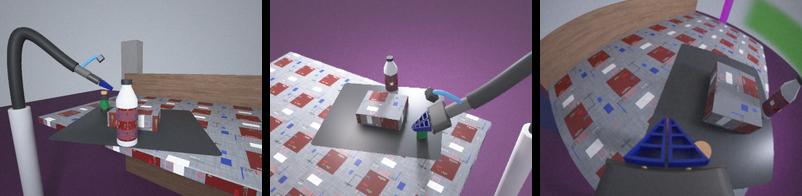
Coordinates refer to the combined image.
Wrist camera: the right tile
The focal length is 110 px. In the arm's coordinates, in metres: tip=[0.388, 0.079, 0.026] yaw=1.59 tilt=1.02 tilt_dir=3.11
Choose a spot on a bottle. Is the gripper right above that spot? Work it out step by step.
Bottle: at (781, 98)
Spot straight below the gripper: (663, 137)
Error right in the image ≈ 0.320 m
Error up in the image ≈ 0.052 m
Image right, in the arm's axes = (cos(yaw), sin(yaw)) = (cos(1.59), sin(1.59)) = (-0.019, 1.000)
Image up, in the arm's axes = (-sin(yaw), cos(yaw)) = (-1.000, -0.019)
Move = error right × image right + error up × image up = 0.320 × (-0.019, 1.000) + 0.052 × (-1.000, -0.019) = (-0.058, 0.319) m
New position = tip + move = (0.388, 0.079) + (-0.058, 0.319) = (0.330, 0.398) m
Distance to move = √((-0.058)² + 0.319²) = 0.324 m
Lined up (within 0.02 m)? 0.324 ≥ 0.02, so no
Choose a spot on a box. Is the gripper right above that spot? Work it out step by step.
Box: at (732, 100)
Spot straight below the gripper: (663, 137)
Error right in the image ≈ 0.156 m
Error up in the image ≈ 0.071 m
Image right, in the arm's axes = (cos(yaw), sin(yaw)) = (cos(1.59), sin(1.59)) = (-0.019, 1.000)
Image up, in the arm's axes = (-sin(yaw), cos(yaw)) = (-1.000, -0.019)
Move = error right × image right + error up × image up = 0.156 × (-0.019, 1.000) + 0.071 × (-1.000, -0.019) = (-0.074, 0.155) m
New position = tip + move = (0.388, 0.079) + (-0.074, 0.155) = (0.314, 0.234) m
Distance to move = √((-0.074)² + 0.155²) = 0.172 m
Lined up (within 0.02 m)? 0.172 ≥ 0.02, so no
